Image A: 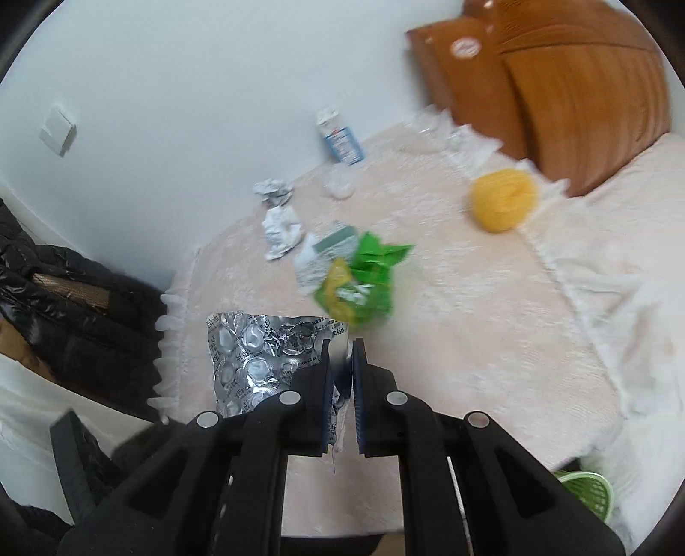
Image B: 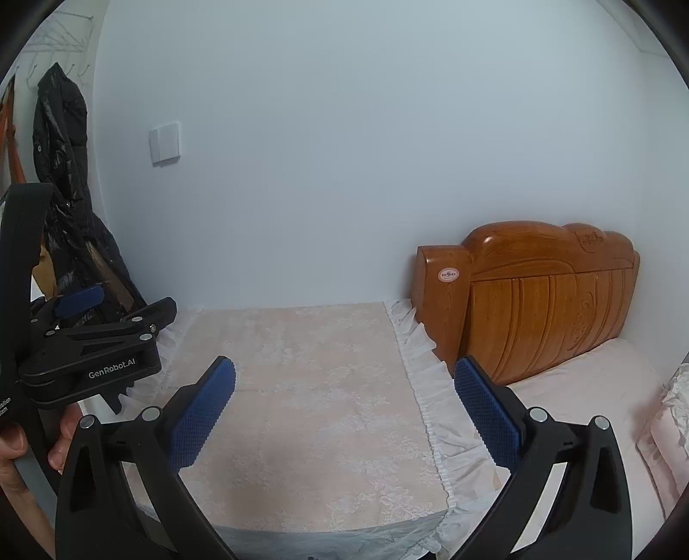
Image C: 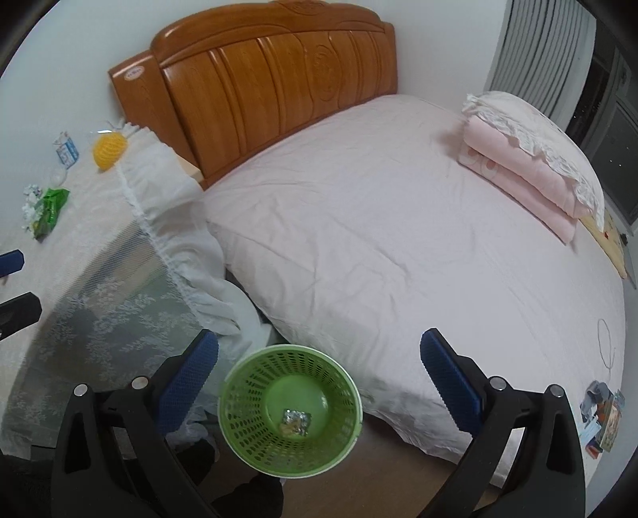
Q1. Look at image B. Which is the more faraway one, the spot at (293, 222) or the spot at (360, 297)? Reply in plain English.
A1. The spot at (360, 297), I'd say.

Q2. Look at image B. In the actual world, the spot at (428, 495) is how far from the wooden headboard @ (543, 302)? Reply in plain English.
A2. roughly 690 mm

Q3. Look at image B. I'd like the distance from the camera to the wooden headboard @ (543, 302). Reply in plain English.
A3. Looks like 677 mm.

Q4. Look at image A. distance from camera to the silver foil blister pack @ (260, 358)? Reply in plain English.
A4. That's 132 mm.

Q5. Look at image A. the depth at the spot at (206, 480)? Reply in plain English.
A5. Close to 45 mm.

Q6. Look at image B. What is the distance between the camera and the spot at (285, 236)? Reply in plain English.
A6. Approximately 644 mm.

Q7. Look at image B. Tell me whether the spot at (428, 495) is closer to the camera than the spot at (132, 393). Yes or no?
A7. yes

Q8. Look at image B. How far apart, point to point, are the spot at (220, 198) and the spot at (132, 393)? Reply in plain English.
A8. Looks like 523 mm.

